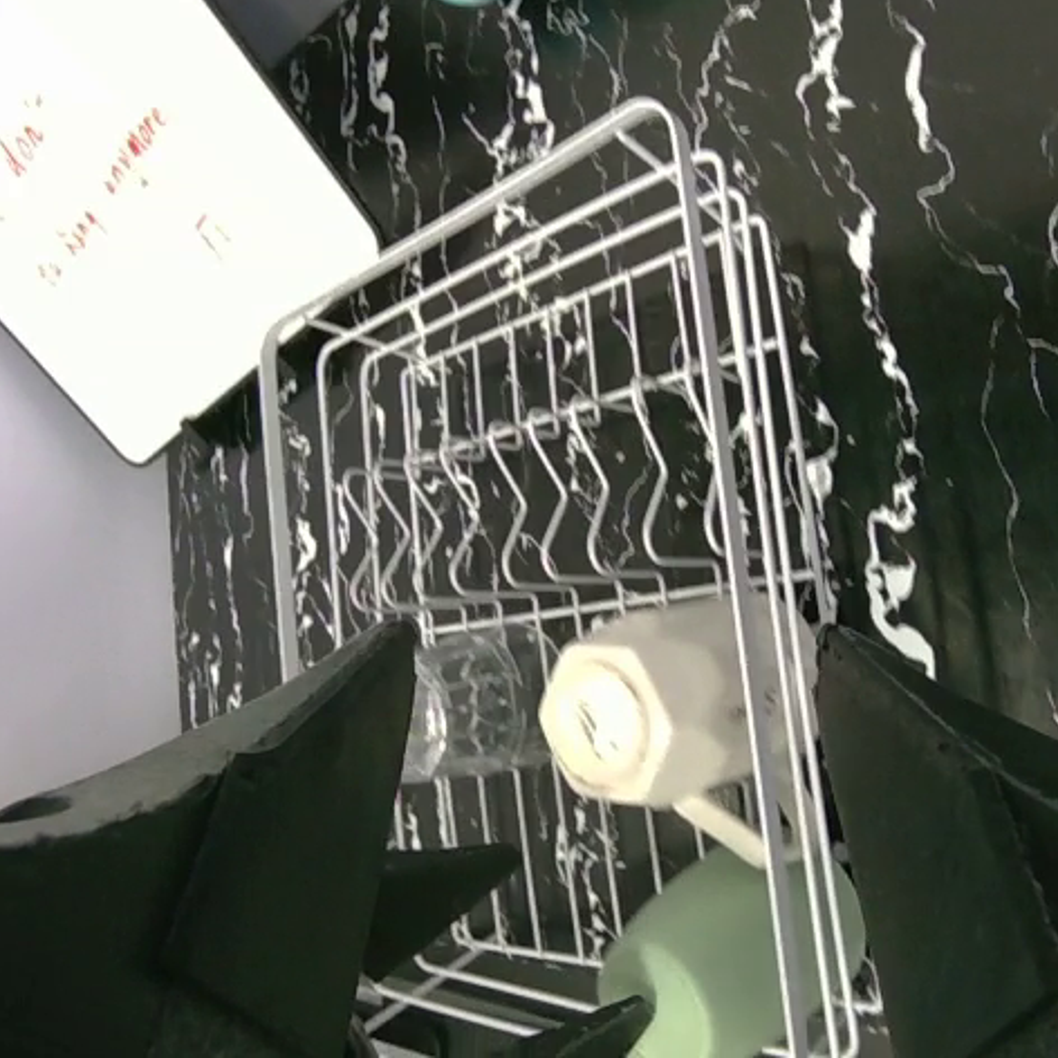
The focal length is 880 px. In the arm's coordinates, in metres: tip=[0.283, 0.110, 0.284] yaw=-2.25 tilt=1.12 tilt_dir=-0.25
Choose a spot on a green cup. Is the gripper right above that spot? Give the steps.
Green cup: at (695, 956)
Going straight down, the gripper lands at: (1044, 621)
Offset right in the picture: about -0.094 m
Offset up in the picture: about -0.119 m
Picture right, in the arm's axes = (cos(yaw), sin(yaw)) = (cos(-2.25), sin(-2.25)) = (-0.628, -0.778)
Picture up, in the arm's axes = (-sin(yaw), cos(yaw)) = (0.778, -0.628)
Move = offset right * picture right + offset up * picture up = -0.094 * (-0.628, -0.778) + (-0.119) * (0.778, -0.628) = (-0.034, 0.148) m
Goal = tip + move = (0.283, 0.110) + (-0.034, 0.148) = (0.249, 0.258) m
Length of the move = sqrt((-0.034)^2 + 0.148^2) = 0.152 m
Lined up (within 0.02 m)? 0.152 >= 0.02, so no
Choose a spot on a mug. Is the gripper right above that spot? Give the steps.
Mug: at (642, 709)
Going straight down, the gripper lands at: (1044, 621)
Offset right in the picture: about -0.101 m
Offset up in the picture: about -0.030 m
Picture right, in the arm's axes = (cos(yaw), sin(yaw)) = (cos(-2.25), sin(-2.25)) = (-0.628, -0.778)
Picture up, in the arm's axes = (-sin(yaw), cos(yaw)) = (0.778, -0.628)
Move = offset right * picture right + offset up * picture up = -0.101 * (-0.628, -0.778) + (-0.030) * (0.778, -0.628) = (0.040, 0.097) m
Goal = tip + move = (0.283, 0.110) + (0.040, 0.097) = (0.323, 0.207) m
Length of the move = sqrt(0.040^2 + 0.097^2) = 0.105 m
Lined up (within 0.02 m)? 0.105 >= 0.02, so no
